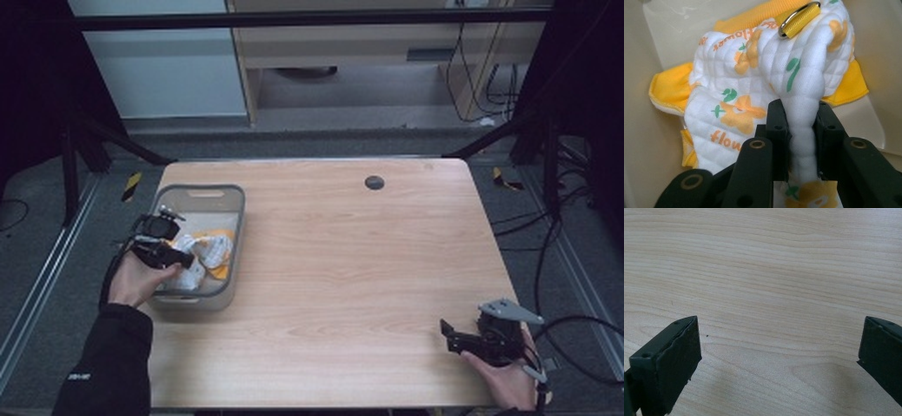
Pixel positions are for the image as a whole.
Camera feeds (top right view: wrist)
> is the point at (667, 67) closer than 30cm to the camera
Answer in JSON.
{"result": true}
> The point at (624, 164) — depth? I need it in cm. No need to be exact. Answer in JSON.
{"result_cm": 11}
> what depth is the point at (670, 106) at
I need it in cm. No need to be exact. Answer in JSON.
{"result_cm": 15}
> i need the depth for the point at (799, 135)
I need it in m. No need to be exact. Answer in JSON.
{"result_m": 0.08}
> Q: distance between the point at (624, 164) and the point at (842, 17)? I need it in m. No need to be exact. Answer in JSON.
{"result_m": 0.13}
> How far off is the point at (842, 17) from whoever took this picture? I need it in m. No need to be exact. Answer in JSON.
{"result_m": 0.07}
